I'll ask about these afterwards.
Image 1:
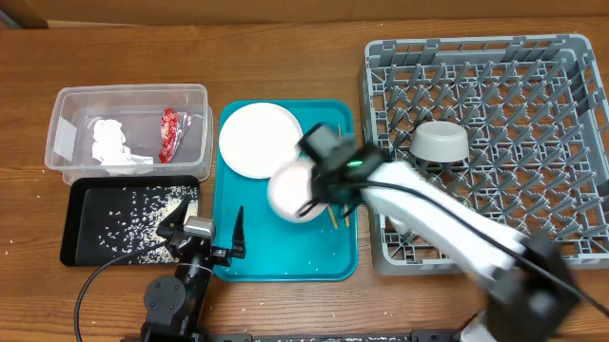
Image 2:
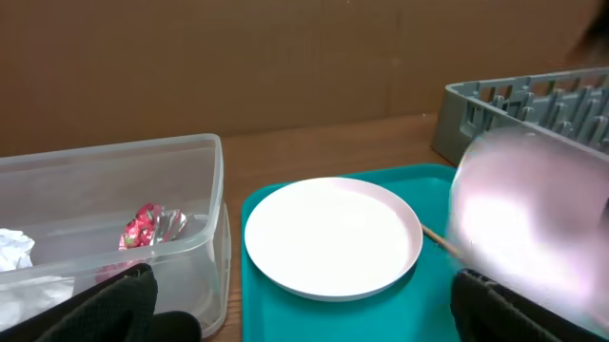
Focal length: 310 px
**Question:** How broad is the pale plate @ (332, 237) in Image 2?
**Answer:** 180 millimetres

